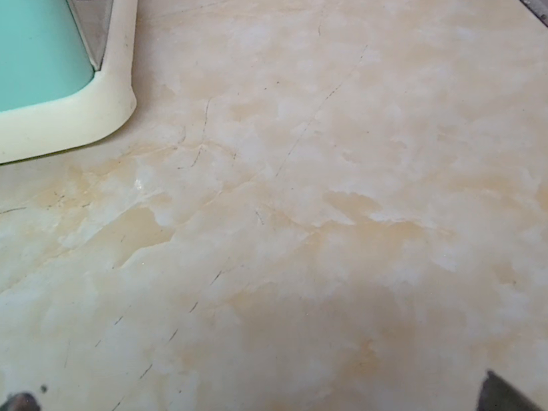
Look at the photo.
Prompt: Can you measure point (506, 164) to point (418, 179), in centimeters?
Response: They're about 5.2 centimeters apart.

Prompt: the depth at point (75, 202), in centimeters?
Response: About 25.0 centimeters from the camera.

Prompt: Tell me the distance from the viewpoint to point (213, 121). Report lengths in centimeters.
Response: Estimated at 28.6 centimeters.

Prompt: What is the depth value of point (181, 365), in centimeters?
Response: 19.6 centimeters or so.

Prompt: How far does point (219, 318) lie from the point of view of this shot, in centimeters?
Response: 20.8 centimeters.

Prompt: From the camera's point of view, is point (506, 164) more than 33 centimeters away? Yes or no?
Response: no

